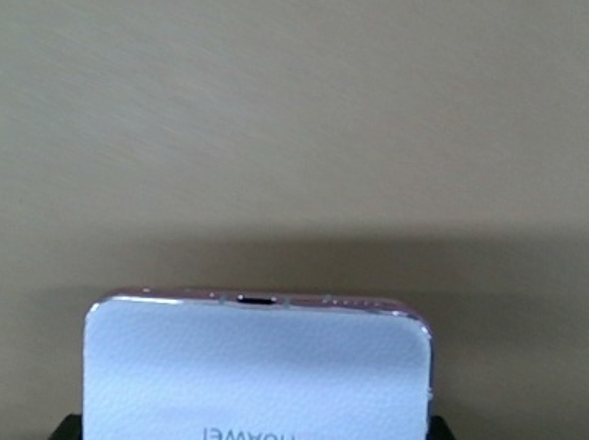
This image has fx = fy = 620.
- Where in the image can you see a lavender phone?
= (257, 388)
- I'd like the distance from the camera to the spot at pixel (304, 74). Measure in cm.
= 16.2
